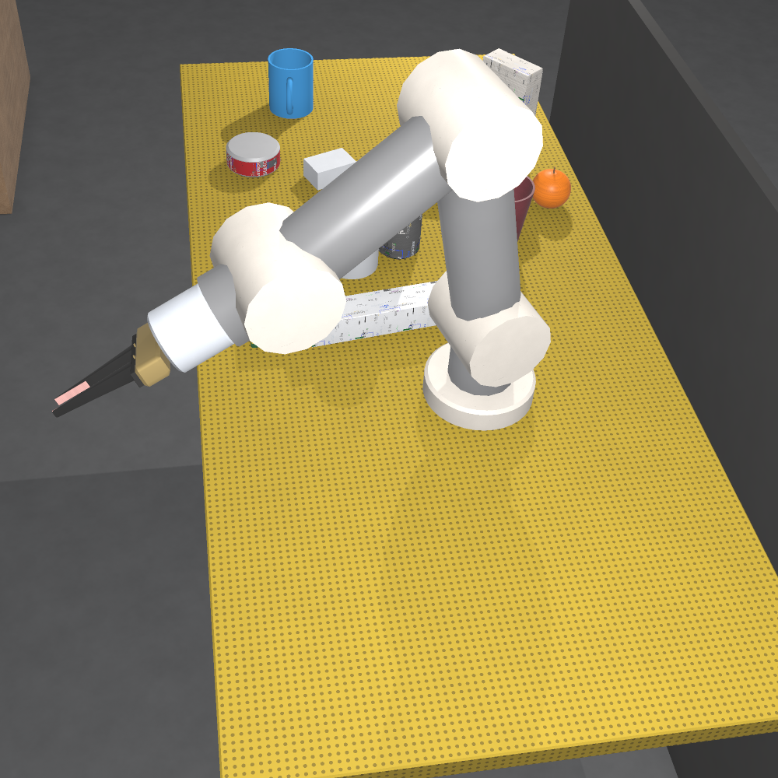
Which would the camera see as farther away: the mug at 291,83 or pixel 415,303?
the mug at 291,83

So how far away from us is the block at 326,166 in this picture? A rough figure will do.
about 1.7 m

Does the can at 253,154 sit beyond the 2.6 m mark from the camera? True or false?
false

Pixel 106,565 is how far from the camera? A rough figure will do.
about 2.0 m

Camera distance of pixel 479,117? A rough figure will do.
about 1.0 m

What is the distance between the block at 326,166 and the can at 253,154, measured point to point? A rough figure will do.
about 0.1 m

